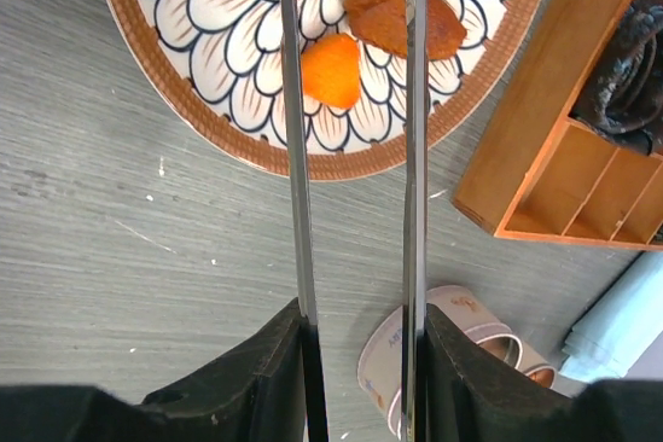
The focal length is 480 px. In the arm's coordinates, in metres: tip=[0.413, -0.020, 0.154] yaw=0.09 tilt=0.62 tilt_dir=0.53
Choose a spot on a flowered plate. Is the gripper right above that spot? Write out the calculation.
Flowered plate: pixel (201, 23)
Spot straight below the gripper: (219, 152)
Error right in the image ≈ -0.003 m
Error up in the image ≈ 0.064 m
Image right, in the arm's axes = (cos(yaw), sin(yaw)) = (cos(0.09), sin(0.09)) = (0.996, 0.090)
Image up, in the arm's axes = (-sin(yaw), cos(yaw)) = (-0.090, 0.996)
Move = error right × image right + error up × image up = -0.003 × (0.996, 0.090) + 0.064 × (-0.090, 0.996) = (-0.009, 0.063) m
Target = tip + move = (0.413, -0.020) + (-0.009, 0.063) = (0.404, 0.043) m
Distance to move = √((-0.009)² + 0.063²) = 0.064 m
Lined up (within 0.02 m)? 0.064 ≥ 0.02, so no
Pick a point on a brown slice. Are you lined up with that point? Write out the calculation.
Brown slice: pixel (374, 7)
Spot straight below the gripper: (219, 152)
Error right in the image ≈ 0.073 m
Error up in the image ≈ 0.066 m
Image right, in the arm's axes = (cos(yaw), sin(yaw)) = (cos(0.09), sin(0.09)) = (0.996, 0.090)
Image up, in the arm's axes = (-sin(yaw), cos(yaw)) = (-0.090, 0.996)
Move = error right × image right + error up × image up = 0.073 × (0.996, 0.090) + 0.066 × (-0.090, 0.996) = (0.067, 0.072) m
Target = tip + move = (0.413, -0.020) + (0.067, 0.072) = (0.480, 0.052) m
Distance to move = √(0.067² + 0.072²) = 0.098 m
Lined up (within 0.02 m)? 0.098 ≥ 0.02, so no
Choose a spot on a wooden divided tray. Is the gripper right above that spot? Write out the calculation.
Wooden divided tray: pixel (544, 179)
Spot straight below the gripper: (219, 152)
Error right in the image ≈ 0.256 m
Error up in the image ≈ -0.077 m
Image right, in the arm's axes = (cos(yaw), sin(yaw)) = (cos(0.09), sin(0.09)) = (0.996, 0.090)
Image up, in the arm's axes = (-sin(yaw), cos(yaw)) = (-0.090, 0.996)
Move = error right × image right + error up × image up = 0.256 × (0.996, 0.090) + (-0.077) × (-0.090, 0.996) = (0.262, -0.054) m
Target = tip + move = (0.413, -0.020) + (0.262, -0.054) = (0.675, -0.074) m
Distance to move = √(0.262² + (-0.054)²) = 0.268 m
Lined up (within 0.02 m)? 0.268 ≥ 0.02, so no
